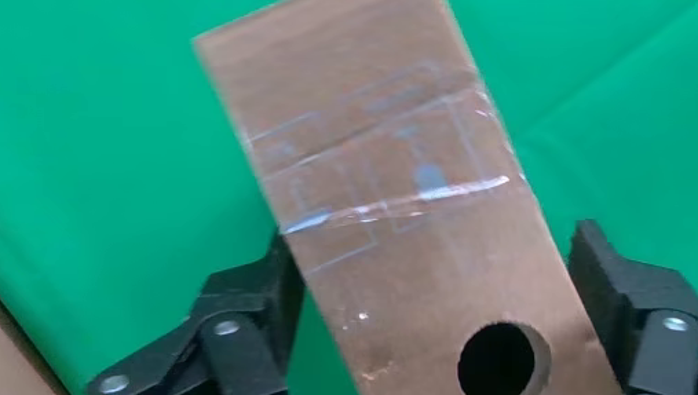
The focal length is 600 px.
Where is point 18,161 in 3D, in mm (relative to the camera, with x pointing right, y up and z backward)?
(-201, 21, -384)

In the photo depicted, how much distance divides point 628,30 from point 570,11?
41mm

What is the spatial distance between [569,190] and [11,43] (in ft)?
1.174

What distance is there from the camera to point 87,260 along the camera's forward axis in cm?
38.4

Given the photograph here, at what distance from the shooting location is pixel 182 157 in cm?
38.2

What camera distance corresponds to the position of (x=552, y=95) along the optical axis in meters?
0.382

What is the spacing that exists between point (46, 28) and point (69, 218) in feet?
0.381

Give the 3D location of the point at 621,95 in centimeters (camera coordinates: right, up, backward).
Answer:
(17.8, 6.6, -37.9)

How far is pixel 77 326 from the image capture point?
0.383 meters

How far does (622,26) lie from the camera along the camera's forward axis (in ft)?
1.250

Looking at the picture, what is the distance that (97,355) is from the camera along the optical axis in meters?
0.383

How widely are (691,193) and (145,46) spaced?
1.187ft

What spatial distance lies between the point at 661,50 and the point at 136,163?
1.124ft

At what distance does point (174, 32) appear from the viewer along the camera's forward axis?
383 millimetres

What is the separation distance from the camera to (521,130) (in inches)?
15.09

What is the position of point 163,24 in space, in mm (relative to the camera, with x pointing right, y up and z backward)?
(-113, 106, -383)

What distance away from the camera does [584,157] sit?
0.379 meters

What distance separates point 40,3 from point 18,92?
5.6 centimetres
